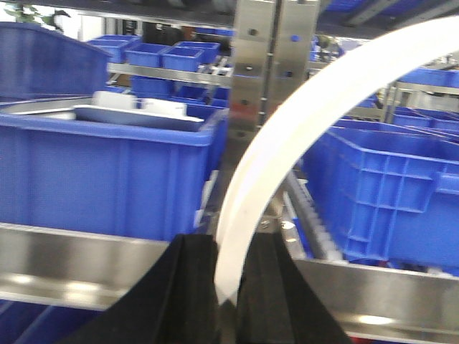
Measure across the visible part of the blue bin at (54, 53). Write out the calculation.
True size ≈ 15.1 cm
Edge pixels: (54, 31), (54, 95)
Size in pixels = 95 − 31 = 64 px
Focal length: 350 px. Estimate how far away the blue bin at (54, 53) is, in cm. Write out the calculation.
Depth = focal length × true size / size in pixels = 350 × 15.1 / 64 = 82.6 cm
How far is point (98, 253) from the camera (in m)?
0.475
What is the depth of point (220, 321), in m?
0.089
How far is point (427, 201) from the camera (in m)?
0.510
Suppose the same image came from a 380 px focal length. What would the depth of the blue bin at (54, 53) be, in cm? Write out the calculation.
Depth = focal length × true size / size in pixels = 380 × 15.1 / 64 = 89.7 cm
